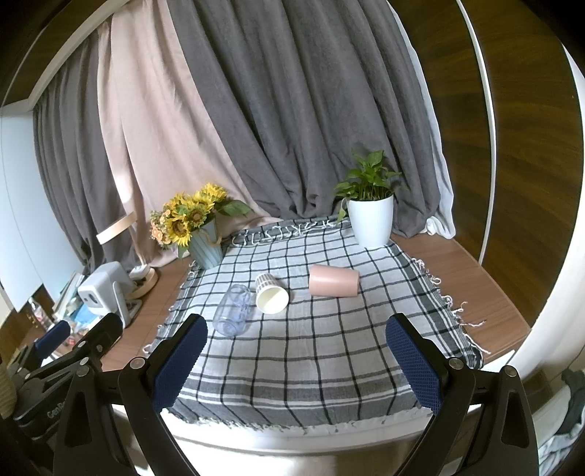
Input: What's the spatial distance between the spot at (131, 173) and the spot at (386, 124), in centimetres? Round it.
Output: 95 cm.
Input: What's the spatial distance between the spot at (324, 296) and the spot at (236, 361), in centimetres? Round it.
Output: 25 cm.
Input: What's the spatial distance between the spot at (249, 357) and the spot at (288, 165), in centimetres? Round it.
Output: 58 cm.
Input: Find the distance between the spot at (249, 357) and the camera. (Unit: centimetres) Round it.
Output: 41 cm.
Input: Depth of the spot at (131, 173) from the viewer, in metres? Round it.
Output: 0.70 m.
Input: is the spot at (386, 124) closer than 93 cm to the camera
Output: Yes.
